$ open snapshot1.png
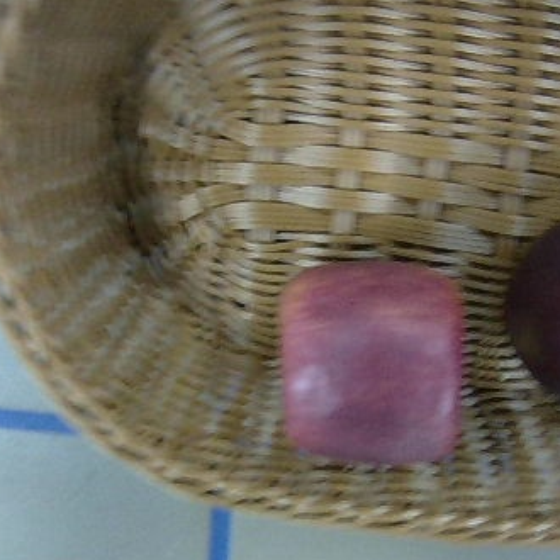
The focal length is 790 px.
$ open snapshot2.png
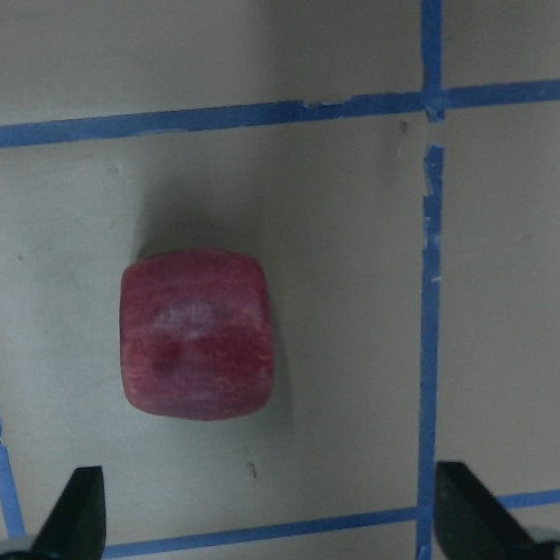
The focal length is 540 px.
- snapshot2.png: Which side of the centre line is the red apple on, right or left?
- left
